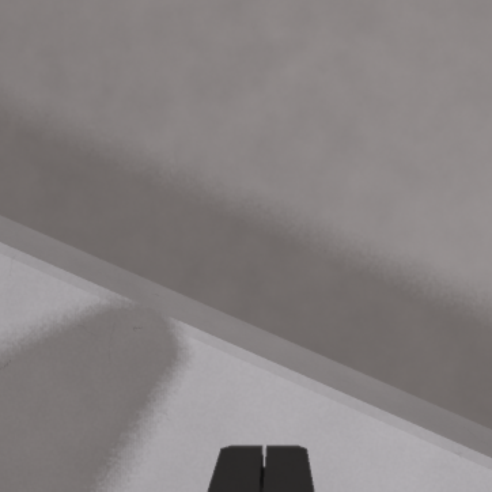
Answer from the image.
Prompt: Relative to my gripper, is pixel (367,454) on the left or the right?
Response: Right.

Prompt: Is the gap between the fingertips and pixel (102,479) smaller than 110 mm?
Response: Yes.

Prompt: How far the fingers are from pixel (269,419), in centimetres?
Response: 5.3 cm.

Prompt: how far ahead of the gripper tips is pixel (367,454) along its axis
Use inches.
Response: 1.3 in.

